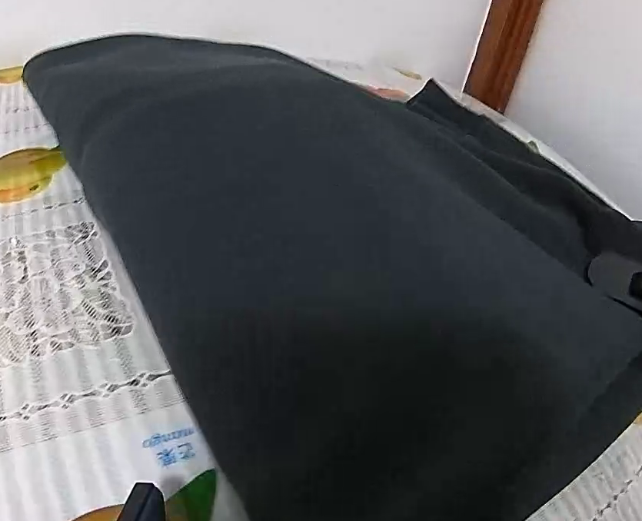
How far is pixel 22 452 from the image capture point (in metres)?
0.11

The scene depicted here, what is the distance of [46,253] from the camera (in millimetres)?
181

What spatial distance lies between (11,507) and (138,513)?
0.168ft

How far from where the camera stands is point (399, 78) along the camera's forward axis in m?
0.60

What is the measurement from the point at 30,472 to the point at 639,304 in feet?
0.73

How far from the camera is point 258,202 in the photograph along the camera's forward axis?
5.62 inches

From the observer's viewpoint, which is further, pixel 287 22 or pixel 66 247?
pixel 287 22

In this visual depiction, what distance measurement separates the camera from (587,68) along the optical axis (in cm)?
58.6

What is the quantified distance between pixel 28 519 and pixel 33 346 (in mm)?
65

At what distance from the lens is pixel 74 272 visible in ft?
0.58

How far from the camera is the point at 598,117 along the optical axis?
1.947 feet

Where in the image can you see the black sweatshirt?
(345, 300)

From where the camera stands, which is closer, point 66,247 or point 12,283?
point 12,283

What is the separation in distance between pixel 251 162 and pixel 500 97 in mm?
690

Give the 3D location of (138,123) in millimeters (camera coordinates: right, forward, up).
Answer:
(-70, 175, 58)

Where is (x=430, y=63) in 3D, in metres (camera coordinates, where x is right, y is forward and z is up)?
(0.171, 0.680, 0.310)

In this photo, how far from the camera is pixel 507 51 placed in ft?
2.20

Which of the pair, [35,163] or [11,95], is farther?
[11,95]
